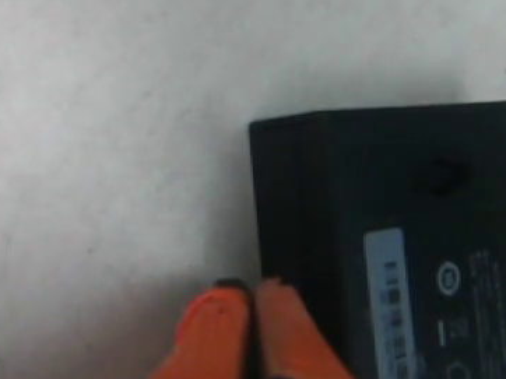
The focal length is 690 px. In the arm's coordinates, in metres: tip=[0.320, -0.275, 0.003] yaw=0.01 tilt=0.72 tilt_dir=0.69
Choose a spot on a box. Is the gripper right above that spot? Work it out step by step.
Box: pixel (417, 204)
Spot straight below the gripper: (238, 324)
Offset right in the picture ≈ 0.020 m
Offset up in the picture ≈ 0.022 m
Picture right, in the arm's axes = (cos(yaw), sin(yaw)) = (cos(0.01), sin(0.01)) = (1.000, 0.010)
Picture up, in the arm's axes = (-sin(yaw), cos(yaw)) = (-0.010, 1.000)
Move = offset right × picture right + offset up × picture up = 0.020 × (1.000, 0.010) + 0.022 × (-0.010, 1.000) = (0.020, 0.022) m
Target = tip + move = (0.320, -0.275) + (0.020, 0.022) = (0.340, -0.253) m
Distance to move = √(0.020² + 0.022²) = 0.030 m
Lined up (within 0.02 m)? 0.030 ≥ 0.02, so no
